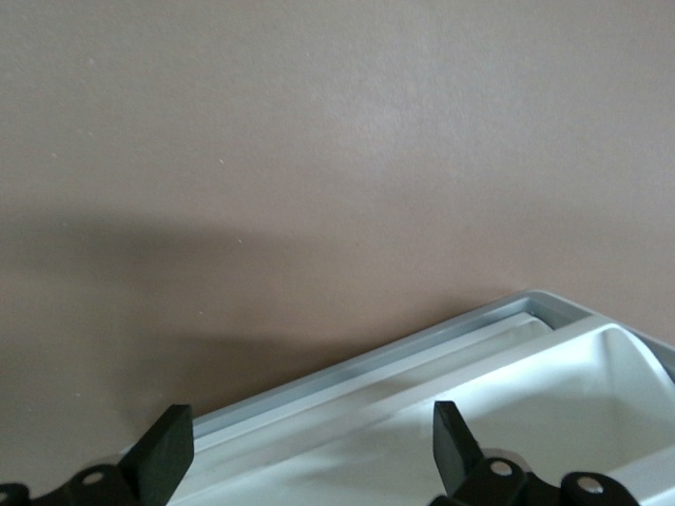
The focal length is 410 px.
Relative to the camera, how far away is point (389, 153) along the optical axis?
235mm

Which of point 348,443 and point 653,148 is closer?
point 348,443

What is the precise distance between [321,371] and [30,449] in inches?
7.26

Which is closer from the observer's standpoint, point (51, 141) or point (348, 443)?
point (348, 443)

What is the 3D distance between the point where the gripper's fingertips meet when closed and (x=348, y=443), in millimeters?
21

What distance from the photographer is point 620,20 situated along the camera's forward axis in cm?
23.3

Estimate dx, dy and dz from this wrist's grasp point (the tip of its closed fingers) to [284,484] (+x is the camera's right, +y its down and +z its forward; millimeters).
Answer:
(-13, 32, 4)

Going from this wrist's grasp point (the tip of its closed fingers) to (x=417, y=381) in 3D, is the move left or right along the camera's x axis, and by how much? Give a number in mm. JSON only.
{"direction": "right", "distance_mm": 51}

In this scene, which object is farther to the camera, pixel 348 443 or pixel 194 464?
pixel 194 464

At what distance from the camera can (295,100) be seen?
22.2 cm

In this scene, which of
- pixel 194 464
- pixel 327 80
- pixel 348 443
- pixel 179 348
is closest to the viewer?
pixel 348 443

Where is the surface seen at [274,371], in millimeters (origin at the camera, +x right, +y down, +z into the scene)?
(-41, 72, 256)

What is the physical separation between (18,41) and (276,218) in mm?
152

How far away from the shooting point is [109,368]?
24.4 centimetres

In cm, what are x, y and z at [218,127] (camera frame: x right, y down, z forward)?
(-6.6, -7.1, 22.1)

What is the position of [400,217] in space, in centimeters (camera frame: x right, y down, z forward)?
(3.5, -2.4, 24.4)

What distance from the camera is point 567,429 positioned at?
18.2 cm

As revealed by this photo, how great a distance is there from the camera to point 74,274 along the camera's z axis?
229 millimetres

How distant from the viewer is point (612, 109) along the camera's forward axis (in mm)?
244

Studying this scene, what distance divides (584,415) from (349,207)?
0.16 meters

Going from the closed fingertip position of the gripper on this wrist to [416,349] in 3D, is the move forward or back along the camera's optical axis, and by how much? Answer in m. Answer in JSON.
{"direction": "forward", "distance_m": 0.077}

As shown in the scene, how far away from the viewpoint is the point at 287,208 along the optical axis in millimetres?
235

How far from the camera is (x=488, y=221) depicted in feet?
0.82

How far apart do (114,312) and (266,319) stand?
0.09 metres

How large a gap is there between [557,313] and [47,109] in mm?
293

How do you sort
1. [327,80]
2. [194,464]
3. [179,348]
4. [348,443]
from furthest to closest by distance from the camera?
1. [179,348]
2. [327,80]
3. [194,464]
4. [348,443]

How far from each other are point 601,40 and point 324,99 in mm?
165
